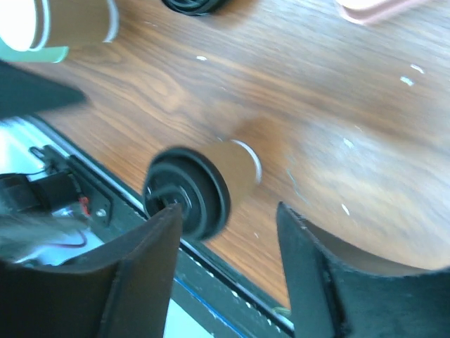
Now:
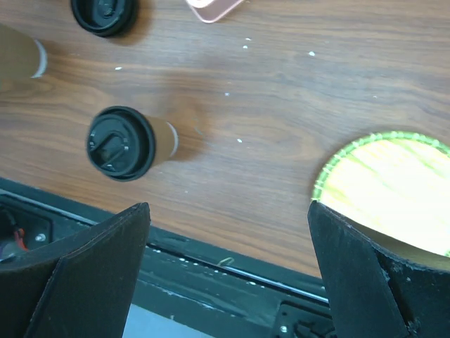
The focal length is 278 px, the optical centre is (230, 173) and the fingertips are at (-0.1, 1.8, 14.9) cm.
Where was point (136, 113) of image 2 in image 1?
[204, 163]
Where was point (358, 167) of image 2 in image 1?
out of view
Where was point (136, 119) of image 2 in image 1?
[205, 172]
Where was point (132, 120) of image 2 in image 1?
[200, 173]
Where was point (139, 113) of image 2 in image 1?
[209, 164]
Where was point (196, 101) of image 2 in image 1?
[298, 138]
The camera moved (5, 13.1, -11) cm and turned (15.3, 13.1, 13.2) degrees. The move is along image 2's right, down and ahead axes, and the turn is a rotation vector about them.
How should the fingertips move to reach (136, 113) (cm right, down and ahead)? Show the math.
Match in image 1: (204, 163)
Lens distortion: small
Without the rotation = (204, 163) rotated by (-15.3, -13.1, -13.2) degrees = (143, 254)
Disparity in y = 254 - 113 = 141 px
Pixels from centre = 254 - 173 = 81 px
Depth = (focal length * move down - pixels from centre * move ahead) / disparity = (278 * 13.1 - 81 * (-11)) / 141 = (3641.8 - (-891)) / 141 = 4532.8 / 141 = 32.1 cm
Right of the camera ≈ -11.0 cm
Down from the camera ≈ -7.0 cm
Offset = (right, down, depth) - fingertips = (-11.0, -7.0, 32.1) - (-0.1, 1.8, 14.9) = (-10.9, -8.8, 17.2) cm
Between the fingers? no
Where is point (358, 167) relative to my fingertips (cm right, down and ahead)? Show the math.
Match in image 1: out of view, so can't triangulate
Depth by eye ≈ 33.3 cm
Right of the camera ≈ 15.5 cm
Down from the camera ≈ -0.7 cm
Offset = (right, down, depth) - fingertips = (15.5, -0.7, 33.3) - (-0.1, 1.8, 14.9) = (15.6, -2.5, 18.4) cm
Between the fingers? no
